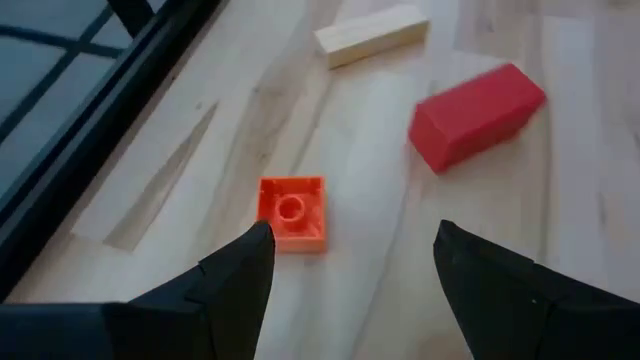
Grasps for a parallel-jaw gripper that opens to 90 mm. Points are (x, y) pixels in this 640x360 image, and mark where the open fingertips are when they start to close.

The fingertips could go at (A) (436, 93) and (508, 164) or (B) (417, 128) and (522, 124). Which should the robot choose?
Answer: A

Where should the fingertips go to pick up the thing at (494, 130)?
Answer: [[432, 89], [499, 176]]

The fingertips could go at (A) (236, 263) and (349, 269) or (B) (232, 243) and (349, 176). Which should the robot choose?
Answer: B

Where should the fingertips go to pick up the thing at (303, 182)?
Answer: [[241, 218], [347, 218]]

